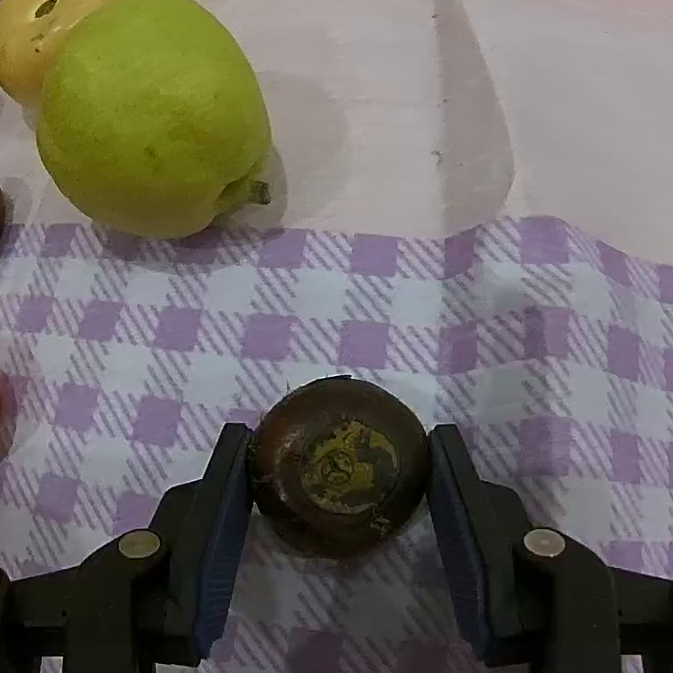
Is it untrue that the green fruit at (152, 120) is not right of the dark brown fruit at (340, 460)? -> No
Which way would a fan aimed from the green fruit at (152, 120) at the dark brown fruit at (340, 460) push the air, right or left as seen by the camera? -> Right
A graduated filter darkens the photo progressively toward its bottom edge. Which of the green fruit at (152, 120) or the dark brown fruit at (340, 460) gets darkened more? -> The dark brown fruit
